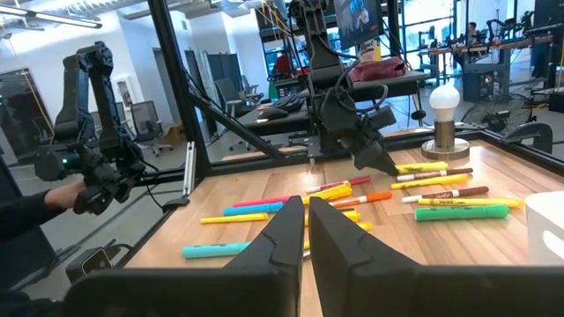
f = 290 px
Query: The orange marker at (376, 196), left of the hand or right of it?
A: left
B: right
Result: B: right
Query: What's the forward offset of the orange marker at (376, 196) from the fingertips along the tool axis?
A: 25.8 inches
B: 14.2 inches
C: 7.8 inches
D: 4.3 inches
Result: B: 14.2 inches
Query: Give the two-axis move, ignoring depth, that centers the gripper on the green marker at (498, 210).
A: left 11.6 inches, up 5.9 inches
B: right 11.6 inches, up 5.9 inches
C: right 11.6 inches, down 5.9 inches
D: left 11.6 inches, down 5.9 inches
Result: C: right 11.6 inches, down 5.9 inches
Query: camera to the green marker at (498, 210) distance pls
A: 7.4 inches
B: 69.2 inches
C: 15.7 inches
D: 32.9 inches
Result: C: 15.7 inches
